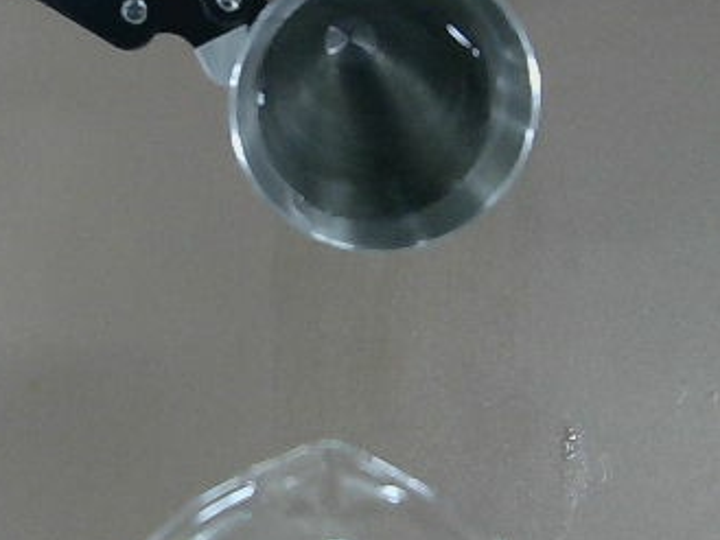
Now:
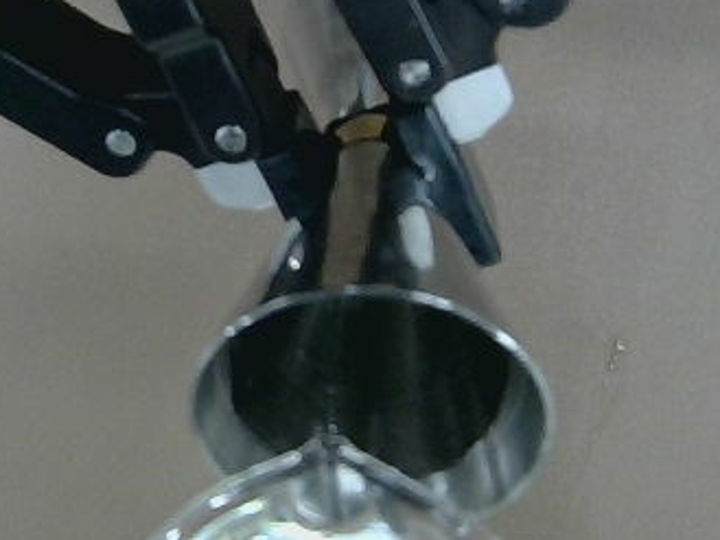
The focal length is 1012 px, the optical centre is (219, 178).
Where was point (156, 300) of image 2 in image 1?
[124, 424]
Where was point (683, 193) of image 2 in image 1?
[599, 277]
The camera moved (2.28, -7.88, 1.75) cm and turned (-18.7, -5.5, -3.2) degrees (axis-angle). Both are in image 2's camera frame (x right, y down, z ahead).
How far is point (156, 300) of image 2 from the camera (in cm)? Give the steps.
Match in image 1: (124, 424)
Lens distortion: small
Without the rotation = (124, 424) rotated by (18.7, 5.5, 3.2) degrees = (219, 86)
Shift in y = 86 - 300 = -214 px
Pixels from centre = 86 - 178 = -92 px
Depth = (focal length * move down - pixels from centre * move ahead) / shift = (1012 * (-7.88) - (-92) * 1.75) / (-214) = (-7974.56 - (-161)) / (-214) = -7813.56 / (-214) = 36.5 cm
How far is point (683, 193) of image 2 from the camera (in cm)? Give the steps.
Match in image 1: (599, 277)
Lens distortion: small
Without the rotation = (599, 277) rotated by (18.7, 5.5, 3.2) degrees = (726, -35)
Shift in y = -35 - 193 = -228 px
Pixels from centre = -35 - 178 = -213 px
Depth = (focal length * move down - pixels from centre * move ahead) / shift = (1012 * (-7.88) - (-213) * 1.75) / (-228) = (-7974.56 - (-372.75)) / (-228) = -7601.81 / (-228) = 33.3 cm
